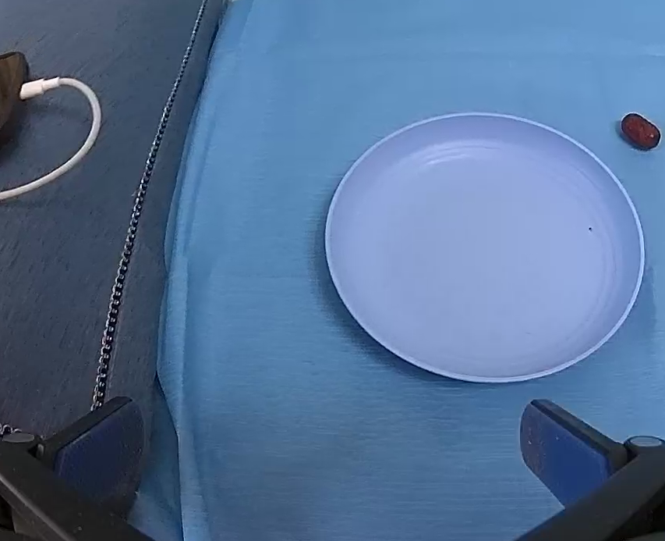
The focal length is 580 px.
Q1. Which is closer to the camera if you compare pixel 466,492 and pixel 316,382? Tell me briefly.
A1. Pixel 466,492 is closer to the camera.

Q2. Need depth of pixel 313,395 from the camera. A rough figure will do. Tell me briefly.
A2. Depth: 325 millimeters.

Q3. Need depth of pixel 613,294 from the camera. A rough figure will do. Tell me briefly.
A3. Depth: 315 millimeters.

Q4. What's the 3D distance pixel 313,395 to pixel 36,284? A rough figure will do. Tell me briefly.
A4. Approximately 163 millimeters.

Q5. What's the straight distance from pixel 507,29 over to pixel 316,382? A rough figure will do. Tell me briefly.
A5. ~353 millimeters

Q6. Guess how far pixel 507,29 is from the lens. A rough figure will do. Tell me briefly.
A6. That's 469 millimeters.

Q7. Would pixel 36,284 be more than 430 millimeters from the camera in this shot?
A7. Nope.

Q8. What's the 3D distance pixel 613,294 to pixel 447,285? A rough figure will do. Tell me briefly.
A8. That's roughly 102 millimeters.

